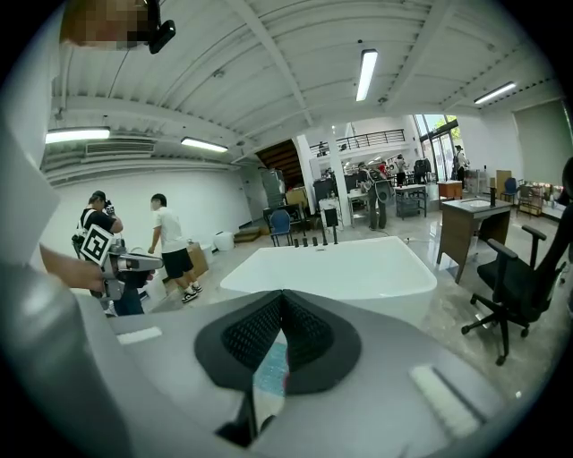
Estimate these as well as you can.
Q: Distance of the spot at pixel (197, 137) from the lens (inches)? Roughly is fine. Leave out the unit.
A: 93
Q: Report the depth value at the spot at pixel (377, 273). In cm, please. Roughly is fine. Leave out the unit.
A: 109
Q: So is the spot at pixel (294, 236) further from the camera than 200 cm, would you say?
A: Yes.
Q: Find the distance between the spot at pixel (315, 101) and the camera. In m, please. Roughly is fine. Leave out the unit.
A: 2.14
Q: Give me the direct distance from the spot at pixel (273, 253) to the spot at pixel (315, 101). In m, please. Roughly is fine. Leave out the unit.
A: 2.96
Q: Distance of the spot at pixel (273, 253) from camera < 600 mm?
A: No.
